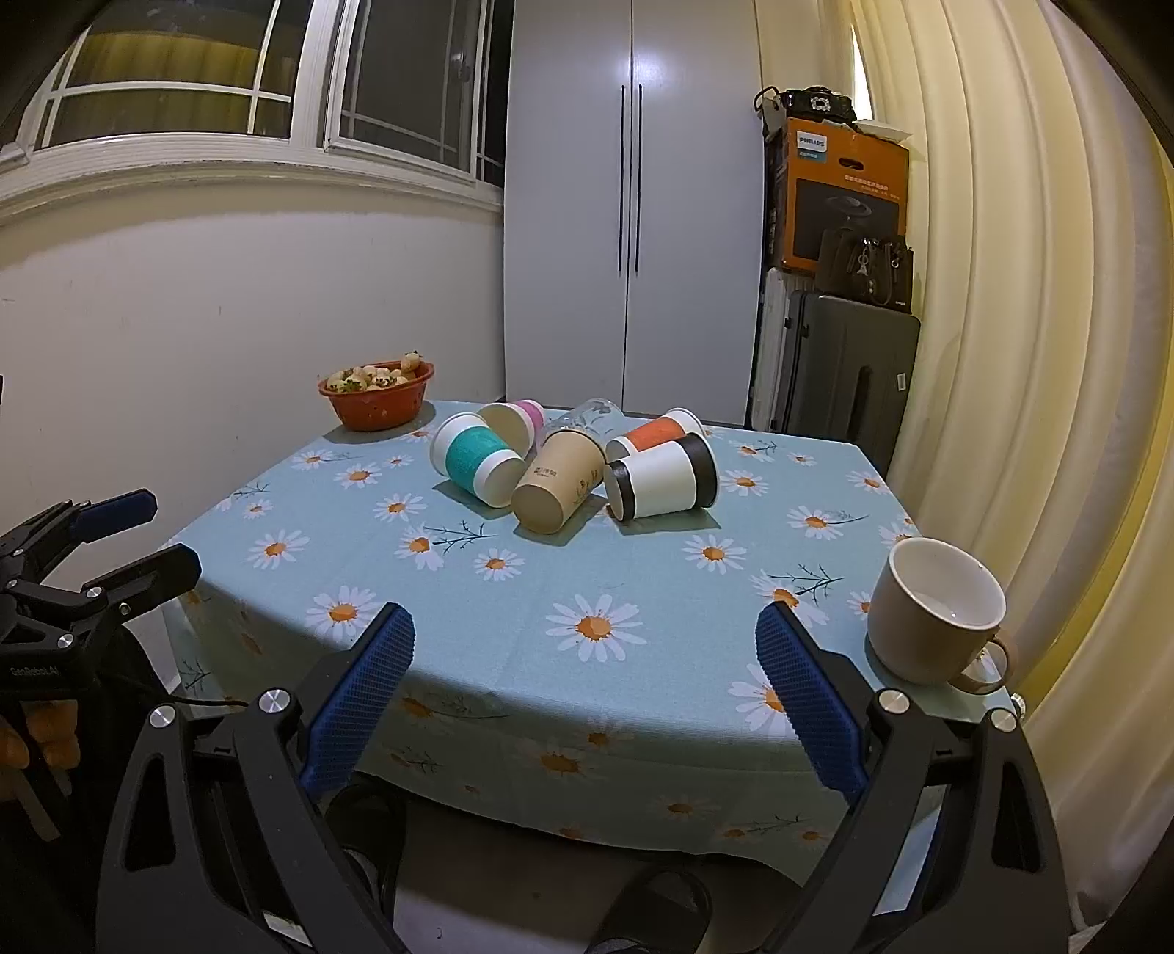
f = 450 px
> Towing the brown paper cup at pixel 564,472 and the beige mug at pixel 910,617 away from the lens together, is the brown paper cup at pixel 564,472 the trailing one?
no
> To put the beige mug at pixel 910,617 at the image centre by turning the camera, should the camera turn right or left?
right
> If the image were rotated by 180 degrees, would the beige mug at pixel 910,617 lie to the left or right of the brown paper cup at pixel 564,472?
left
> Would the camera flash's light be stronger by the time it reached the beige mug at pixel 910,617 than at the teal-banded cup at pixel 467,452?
yes
